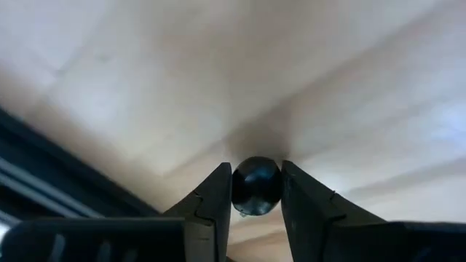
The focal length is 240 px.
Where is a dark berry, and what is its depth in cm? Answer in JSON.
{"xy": [255, 186], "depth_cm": 9.0}
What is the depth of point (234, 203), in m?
0.097
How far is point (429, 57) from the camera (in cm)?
6.7
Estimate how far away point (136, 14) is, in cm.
7.0
